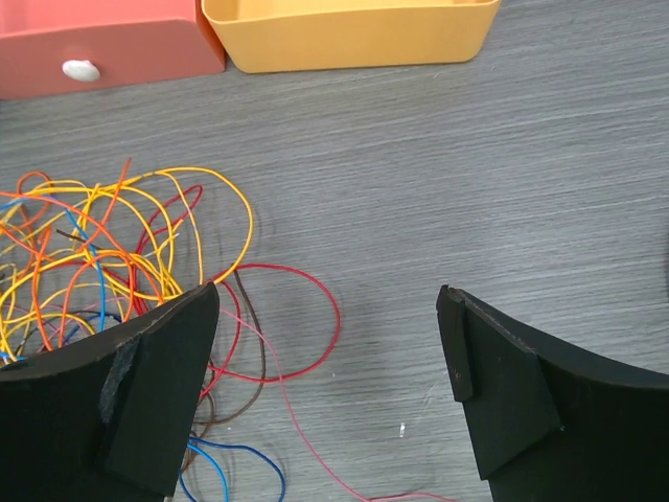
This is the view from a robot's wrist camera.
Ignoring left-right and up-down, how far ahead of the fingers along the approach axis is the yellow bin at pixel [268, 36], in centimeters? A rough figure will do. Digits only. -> 19
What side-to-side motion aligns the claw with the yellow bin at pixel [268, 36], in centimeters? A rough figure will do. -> 4 left
